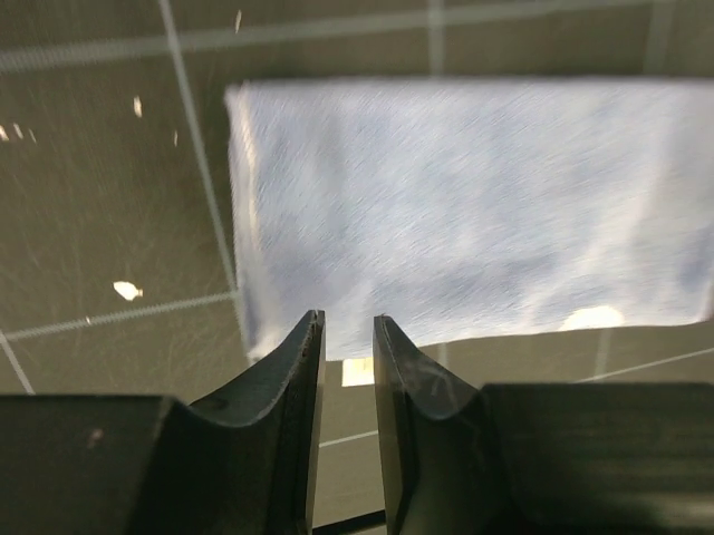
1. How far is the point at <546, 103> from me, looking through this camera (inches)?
7.6 inches
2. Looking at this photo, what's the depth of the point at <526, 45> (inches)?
7.5 inches
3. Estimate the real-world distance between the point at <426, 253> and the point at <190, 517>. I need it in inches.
7.0 inches
